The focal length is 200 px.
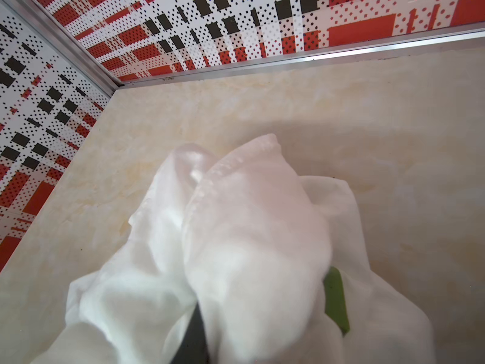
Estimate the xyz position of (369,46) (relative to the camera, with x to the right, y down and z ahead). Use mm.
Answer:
(149, -151, 252)

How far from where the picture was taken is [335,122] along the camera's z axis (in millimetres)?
207

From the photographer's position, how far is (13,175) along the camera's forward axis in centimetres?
37.1

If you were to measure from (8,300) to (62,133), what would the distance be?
0.318 m

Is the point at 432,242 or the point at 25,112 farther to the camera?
the point at 25,112

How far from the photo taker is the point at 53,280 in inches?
10.36

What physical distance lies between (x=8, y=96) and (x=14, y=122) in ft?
0.150

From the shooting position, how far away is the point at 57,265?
0.892ft

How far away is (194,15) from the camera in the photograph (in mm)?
301

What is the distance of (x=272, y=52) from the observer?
0.318 metres

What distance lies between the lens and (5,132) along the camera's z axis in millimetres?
353

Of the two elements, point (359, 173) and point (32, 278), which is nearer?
point (359, 173)

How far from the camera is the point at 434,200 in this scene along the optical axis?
0.505ft

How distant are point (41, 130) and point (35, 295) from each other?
12.57 inches

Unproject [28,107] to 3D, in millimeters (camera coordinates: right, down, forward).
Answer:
(-437, -143, 375)

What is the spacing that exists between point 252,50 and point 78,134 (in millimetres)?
447

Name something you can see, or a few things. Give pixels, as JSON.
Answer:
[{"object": "cloth", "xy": [246, 235]}]
